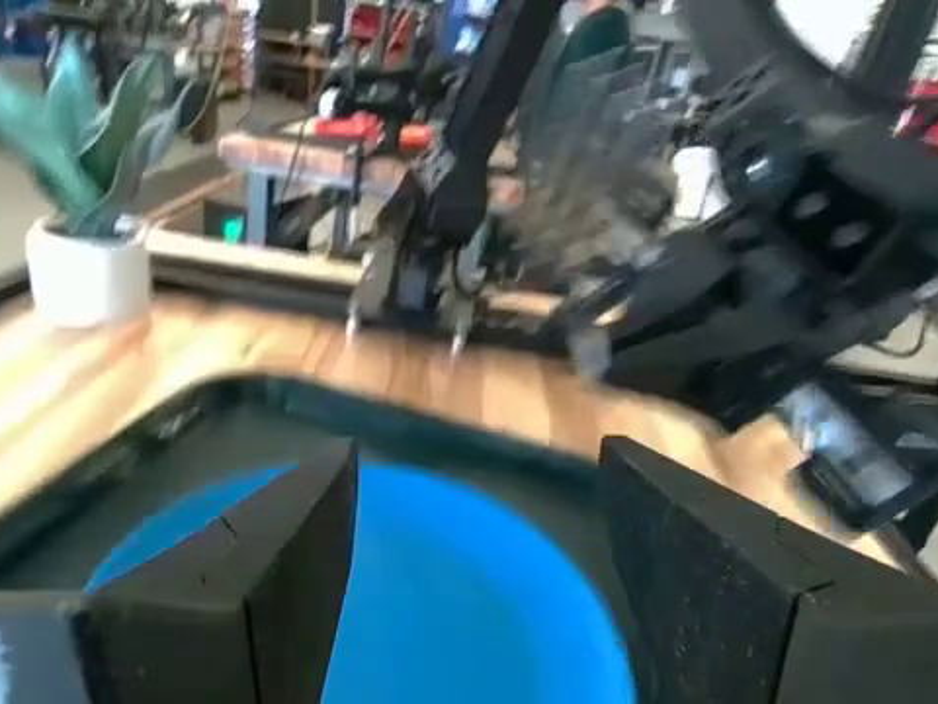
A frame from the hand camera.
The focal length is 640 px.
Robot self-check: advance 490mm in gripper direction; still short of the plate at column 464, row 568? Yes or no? No
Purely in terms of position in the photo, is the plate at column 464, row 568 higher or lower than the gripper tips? Lower
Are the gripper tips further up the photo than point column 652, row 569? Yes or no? Yes
